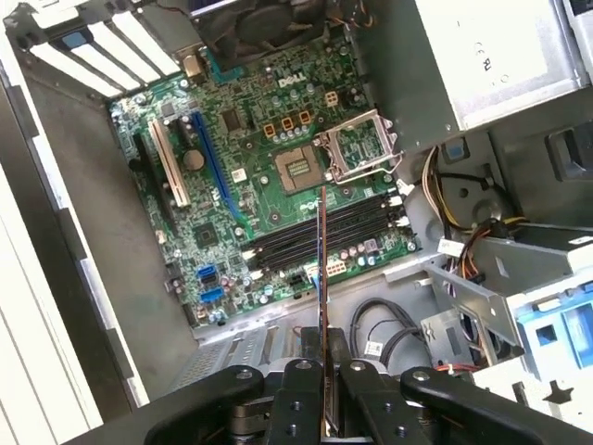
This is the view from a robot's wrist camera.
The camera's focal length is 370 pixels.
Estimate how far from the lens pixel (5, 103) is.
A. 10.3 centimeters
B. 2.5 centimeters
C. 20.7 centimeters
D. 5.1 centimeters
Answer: C. 20.7 centimeters
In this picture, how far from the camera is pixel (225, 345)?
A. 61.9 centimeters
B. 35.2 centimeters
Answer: B. 35.2 centimeters
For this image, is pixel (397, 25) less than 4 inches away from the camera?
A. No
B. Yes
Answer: A. No
